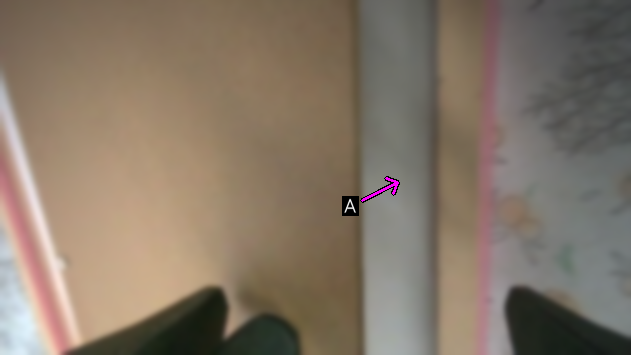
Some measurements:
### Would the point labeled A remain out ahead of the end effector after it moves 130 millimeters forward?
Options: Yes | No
No

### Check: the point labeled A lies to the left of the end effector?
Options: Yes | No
No

